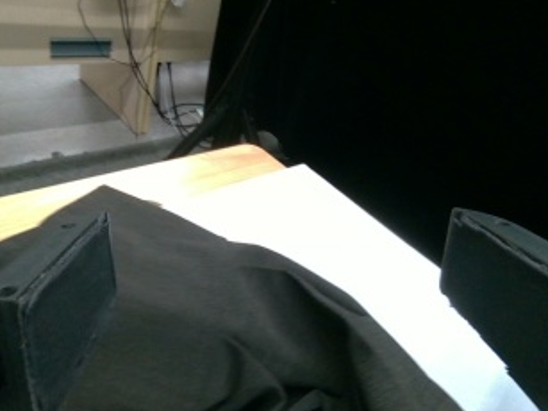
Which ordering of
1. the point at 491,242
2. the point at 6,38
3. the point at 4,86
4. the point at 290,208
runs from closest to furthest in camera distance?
1. the point at 491,242
2. the point at 290,208
3. the point at 6,38
4. the point at 4,86

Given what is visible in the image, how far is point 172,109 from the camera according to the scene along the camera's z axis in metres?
1.739

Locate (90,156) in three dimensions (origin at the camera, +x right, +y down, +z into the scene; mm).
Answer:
(-691, -185, 1388)

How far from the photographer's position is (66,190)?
40.8 centimetres

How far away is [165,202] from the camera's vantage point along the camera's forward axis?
17.18 inches

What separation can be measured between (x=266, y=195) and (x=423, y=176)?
2.975ft

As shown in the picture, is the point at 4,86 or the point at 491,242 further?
the point at 4,86

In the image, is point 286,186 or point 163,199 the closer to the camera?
point 163,199

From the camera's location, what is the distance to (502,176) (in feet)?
3.627

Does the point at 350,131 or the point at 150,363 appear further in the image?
the point at 350,131

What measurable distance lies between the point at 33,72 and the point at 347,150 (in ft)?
4.990

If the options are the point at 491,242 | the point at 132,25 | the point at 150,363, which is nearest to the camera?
the point at 491,242

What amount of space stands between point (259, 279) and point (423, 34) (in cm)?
117.6

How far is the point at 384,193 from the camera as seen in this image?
1383 mm

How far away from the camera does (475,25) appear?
3.528ft

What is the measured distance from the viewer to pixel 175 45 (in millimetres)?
1473

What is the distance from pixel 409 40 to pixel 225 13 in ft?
1.955

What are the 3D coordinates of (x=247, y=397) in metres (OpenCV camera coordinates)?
(-0.014, 0.096, 0.192)

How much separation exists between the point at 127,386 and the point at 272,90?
1.485 metres

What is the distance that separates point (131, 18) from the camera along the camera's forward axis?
4.236ft

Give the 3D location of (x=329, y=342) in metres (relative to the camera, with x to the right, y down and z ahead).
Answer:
(0.028, 0.071, 0.204)

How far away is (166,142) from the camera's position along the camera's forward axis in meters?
1.612

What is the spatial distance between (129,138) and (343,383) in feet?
5.067
